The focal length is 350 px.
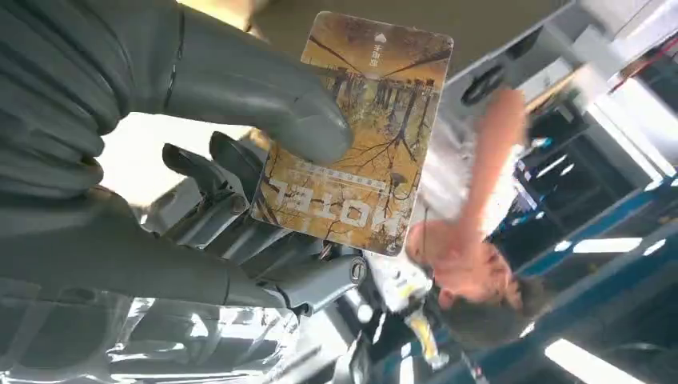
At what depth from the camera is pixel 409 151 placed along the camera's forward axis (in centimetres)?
11.9

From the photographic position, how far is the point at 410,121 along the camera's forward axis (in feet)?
0.392

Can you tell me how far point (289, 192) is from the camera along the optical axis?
12.4cm

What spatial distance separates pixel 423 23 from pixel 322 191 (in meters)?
0.255

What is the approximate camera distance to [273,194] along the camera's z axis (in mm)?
125

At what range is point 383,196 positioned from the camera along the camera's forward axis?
11.9cm

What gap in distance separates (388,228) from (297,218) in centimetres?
3.2

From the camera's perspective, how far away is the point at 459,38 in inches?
11.17

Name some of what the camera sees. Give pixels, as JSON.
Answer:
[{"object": "card", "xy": [356, 135]}]

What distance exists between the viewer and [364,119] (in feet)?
0.397

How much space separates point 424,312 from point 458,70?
194.8 centimetres

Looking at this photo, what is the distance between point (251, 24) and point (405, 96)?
1.187 feet

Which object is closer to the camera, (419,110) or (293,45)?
(419,110)

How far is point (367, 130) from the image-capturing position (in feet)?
0.396

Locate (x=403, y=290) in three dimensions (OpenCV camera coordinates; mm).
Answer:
(368, 551, 2001)

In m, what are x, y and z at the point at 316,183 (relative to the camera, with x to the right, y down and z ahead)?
(-0.008, -0.004, 0.122)
